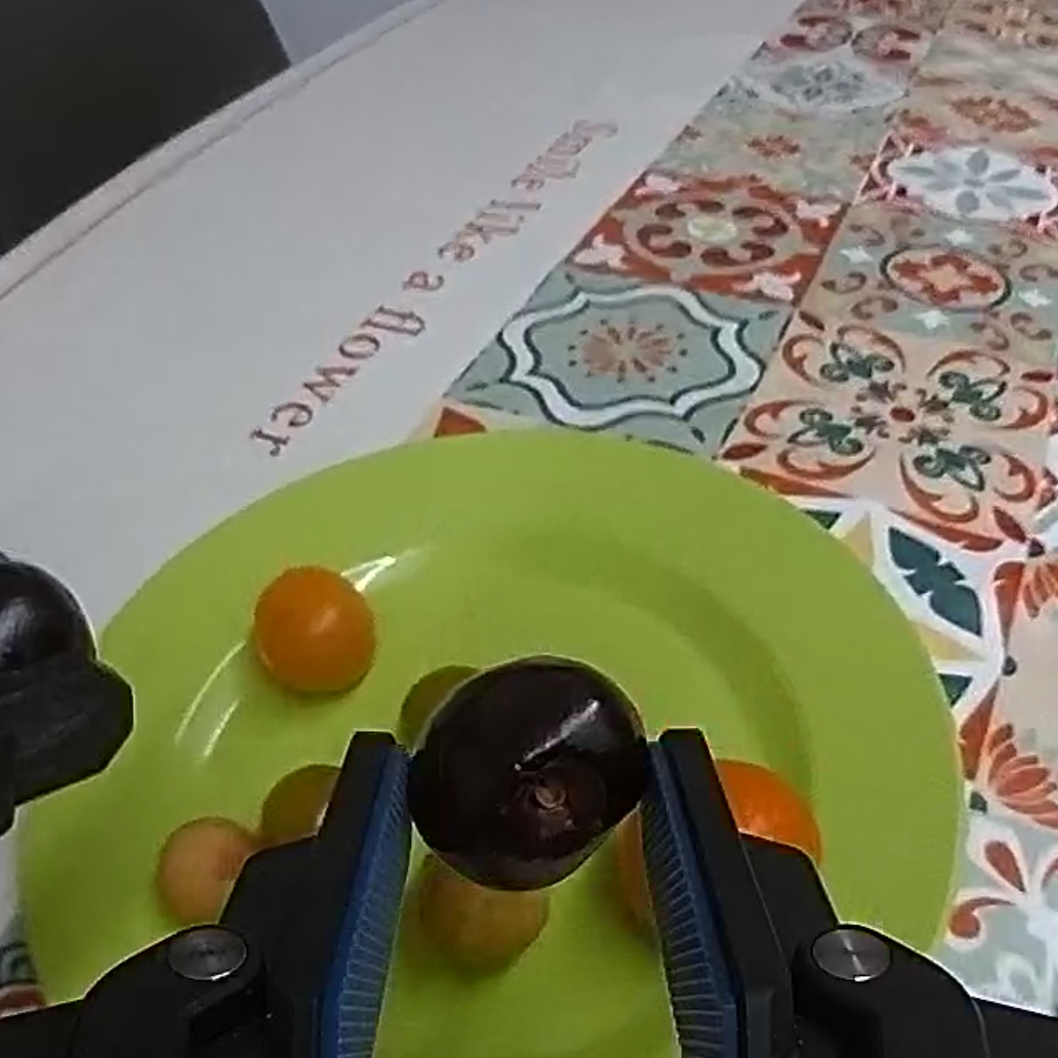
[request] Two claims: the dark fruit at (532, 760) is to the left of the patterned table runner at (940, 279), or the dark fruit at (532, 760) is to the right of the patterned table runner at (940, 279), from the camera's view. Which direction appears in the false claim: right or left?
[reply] right
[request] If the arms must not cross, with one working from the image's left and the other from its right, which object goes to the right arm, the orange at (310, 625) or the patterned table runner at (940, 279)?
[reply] the patterned table runner
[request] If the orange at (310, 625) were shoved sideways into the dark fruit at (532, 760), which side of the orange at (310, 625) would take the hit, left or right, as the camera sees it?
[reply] right
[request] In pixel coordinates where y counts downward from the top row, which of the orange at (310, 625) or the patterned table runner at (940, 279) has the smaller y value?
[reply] the patterned table runner
